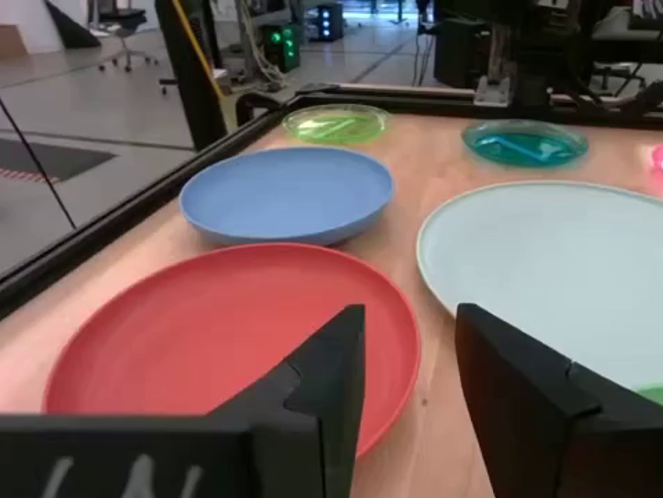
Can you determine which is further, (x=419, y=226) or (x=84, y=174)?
(x=84, y=174)

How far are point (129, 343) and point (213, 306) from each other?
2.18 inches

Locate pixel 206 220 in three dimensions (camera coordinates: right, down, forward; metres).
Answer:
(-0.110, -0.025, 0.409)

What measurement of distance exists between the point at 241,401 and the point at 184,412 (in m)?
0.20

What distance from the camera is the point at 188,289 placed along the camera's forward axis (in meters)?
0.32

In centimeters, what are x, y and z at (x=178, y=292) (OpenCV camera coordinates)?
(-10.3, 3.0, 31.3)

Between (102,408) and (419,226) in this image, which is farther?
(419,226)

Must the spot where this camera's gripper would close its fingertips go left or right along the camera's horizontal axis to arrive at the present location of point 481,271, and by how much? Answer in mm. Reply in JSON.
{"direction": "right", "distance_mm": 95}

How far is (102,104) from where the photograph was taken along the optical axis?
429.9cm

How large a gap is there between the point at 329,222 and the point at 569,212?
0.22m

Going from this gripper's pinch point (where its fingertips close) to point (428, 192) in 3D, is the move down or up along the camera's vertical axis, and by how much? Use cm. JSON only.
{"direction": "up", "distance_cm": 7.9}

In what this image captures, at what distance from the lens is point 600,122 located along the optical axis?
2.017 feet

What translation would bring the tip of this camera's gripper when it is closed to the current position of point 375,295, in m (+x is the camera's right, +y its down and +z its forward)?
(0.010, 0.011, 0.188)

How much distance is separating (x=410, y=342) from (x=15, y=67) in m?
6.78

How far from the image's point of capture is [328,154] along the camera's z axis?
1.633ft

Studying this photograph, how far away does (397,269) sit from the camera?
1.149ft

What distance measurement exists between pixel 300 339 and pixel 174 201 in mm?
263

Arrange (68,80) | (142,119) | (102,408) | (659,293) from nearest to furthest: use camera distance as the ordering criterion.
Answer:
(102,408)
(659,293)
(142,119)
(68,80)

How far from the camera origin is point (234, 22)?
508.7 cm

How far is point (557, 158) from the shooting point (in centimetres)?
51.1

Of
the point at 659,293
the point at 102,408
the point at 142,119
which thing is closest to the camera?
the point at 102,408

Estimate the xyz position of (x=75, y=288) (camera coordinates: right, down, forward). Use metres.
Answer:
(-0.189, 0.029, 0.347)

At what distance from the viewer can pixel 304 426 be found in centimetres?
5.6

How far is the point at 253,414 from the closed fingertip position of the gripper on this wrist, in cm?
5.7

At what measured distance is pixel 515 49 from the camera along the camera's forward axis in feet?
2.00

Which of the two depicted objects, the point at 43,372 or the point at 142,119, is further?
the point at 142,119
